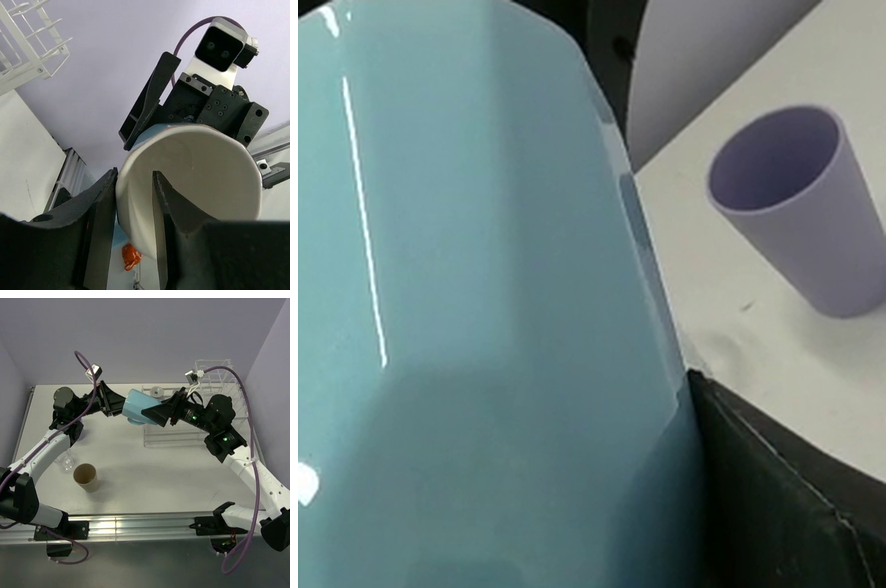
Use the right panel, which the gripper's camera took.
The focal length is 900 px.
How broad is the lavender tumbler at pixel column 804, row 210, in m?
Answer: Approx. 0.075 meters
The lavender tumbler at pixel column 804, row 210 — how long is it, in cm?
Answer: Approx. 14.1 centimeters
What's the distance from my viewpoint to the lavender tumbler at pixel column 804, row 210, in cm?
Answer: Approx. 51.2 centimeters
